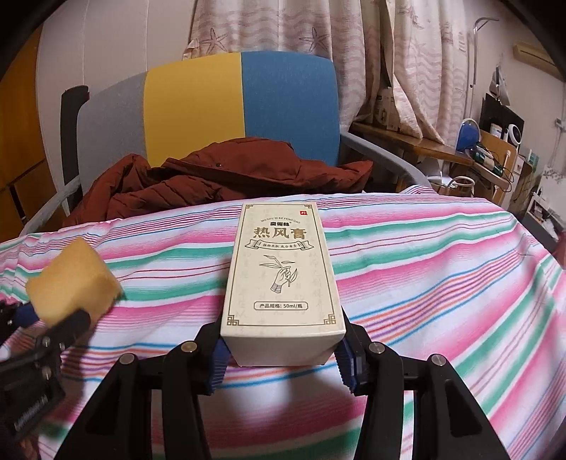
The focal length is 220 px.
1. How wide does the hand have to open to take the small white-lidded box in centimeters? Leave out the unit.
5.0
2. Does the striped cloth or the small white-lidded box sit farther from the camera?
striped cloth
